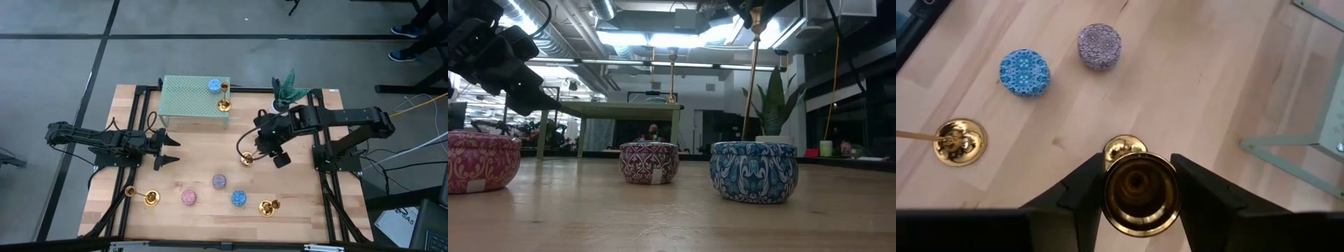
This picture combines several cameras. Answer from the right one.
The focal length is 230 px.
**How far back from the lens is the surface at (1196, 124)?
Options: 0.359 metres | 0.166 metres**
0.359 metres

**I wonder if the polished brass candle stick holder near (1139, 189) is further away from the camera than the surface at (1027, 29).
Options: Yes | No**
No

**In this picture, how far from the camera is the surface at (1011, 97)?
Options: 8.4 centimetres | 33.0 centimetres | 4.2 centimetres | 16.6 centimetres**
33.0 centimetres

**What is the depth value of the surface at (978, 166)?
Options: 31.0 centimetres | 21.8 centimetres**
31.0 centimetres

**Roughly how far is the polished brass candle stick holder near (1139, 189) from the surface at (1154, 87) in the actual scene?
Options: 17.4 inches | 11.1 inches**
11.1 inches

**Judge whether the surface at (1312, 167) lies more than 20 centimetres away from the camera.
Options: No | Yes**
Yes

